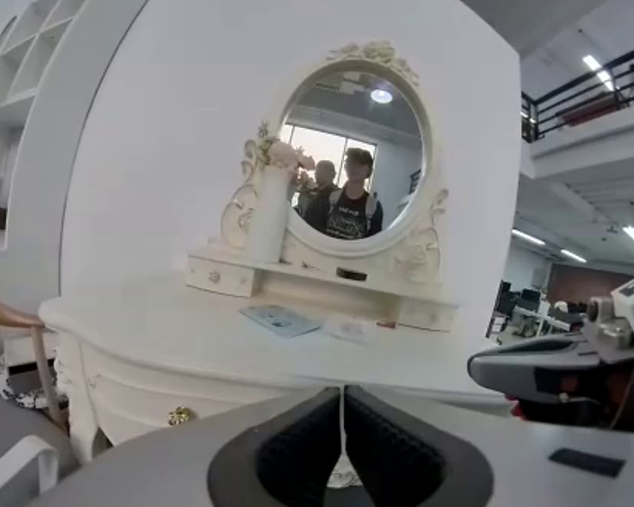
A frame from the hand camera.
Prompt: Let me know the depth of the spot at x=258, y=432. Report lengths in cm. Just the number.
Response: 6.0

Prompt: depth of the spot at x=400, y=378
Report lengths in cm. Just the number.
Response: 29.1

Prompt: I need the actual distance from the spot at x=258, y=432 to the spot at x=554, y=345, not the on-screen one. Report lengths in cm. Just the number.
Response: 23.0

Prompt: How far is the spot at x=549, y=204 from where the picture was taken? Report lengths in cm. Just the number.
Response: 276.4

